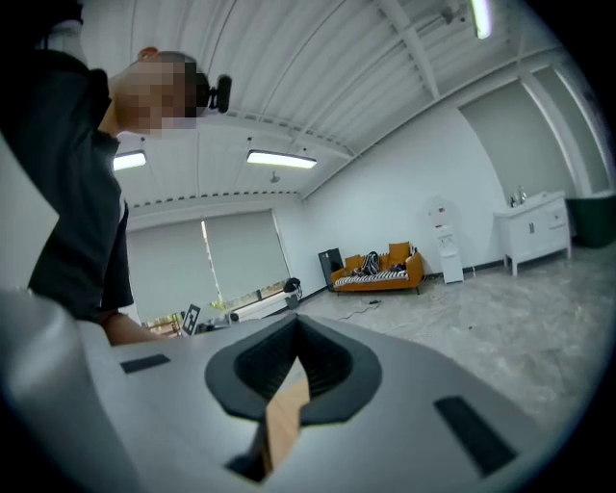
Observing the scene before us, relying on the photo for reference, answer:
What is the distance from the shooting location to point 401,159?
6.843 feet

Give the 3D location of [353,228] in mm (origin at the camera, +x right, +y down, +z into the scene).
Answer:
(1197, -367, 3243)

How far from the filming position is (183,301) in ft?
7.494

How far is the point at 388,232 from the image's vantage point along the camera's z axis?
2612 millimetres

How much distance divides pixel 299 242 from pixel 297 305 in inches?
66.37

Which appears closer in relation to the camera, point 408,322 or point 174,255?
point 408,322

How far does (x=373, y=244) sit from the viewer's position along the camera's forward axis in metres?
2.919

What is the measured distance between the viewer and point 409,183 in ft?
6.886

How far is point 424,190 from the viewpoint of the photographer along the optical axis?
6.291 ft

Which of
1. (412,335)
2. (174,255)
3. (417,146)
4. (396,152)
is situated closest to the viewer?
(412,335)

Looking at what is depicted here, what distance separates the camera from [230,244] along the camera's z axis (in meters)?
3.105

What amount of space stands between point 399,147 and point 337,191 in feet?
5.490

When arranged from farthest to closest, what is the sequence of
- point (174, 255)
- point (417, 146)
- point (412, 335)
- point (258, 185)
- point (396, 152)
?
1. point (258, 185)
2. point (174, 255)
3. point (396, 152)
4. point (417, 146)
5. point (412, 335)

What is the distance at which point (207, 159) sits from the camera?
180.6 centimetres

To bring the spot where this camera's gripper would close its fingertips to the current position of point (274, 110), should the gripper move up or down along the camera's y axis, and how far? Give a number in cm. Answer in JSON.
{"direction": "up", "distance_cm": 175.9}

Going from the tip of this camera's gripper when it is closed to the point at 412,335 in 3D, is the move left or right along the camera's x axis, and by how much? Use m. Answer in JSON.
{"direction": "right", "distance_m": 1.121}

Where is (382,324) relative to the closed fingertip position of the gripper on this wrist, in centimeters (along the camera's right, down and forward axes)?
(101.2, 94.1, 143.5)

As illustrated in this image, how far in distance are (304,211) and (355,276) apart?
2.515m

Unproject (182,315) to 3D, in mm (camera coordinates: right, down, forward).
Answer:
(-2371, 1407, 2215)

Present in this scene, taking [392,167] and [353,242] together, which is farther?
[353,242]

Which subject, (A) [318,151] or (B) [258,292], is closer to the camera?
(A) [318,151]

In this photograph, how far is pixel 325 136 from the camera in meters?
2.161

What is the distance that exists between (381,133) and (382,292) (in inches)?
116.55

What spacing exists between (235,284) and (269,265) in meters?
0.941

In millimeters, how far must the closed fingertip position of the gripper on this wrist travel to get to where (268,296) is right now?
3544

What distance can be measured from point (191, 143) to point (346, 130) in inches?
96.64

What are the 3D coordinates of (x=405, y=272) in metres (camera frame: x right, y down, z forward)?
(1.585, 0.422, 1.924)
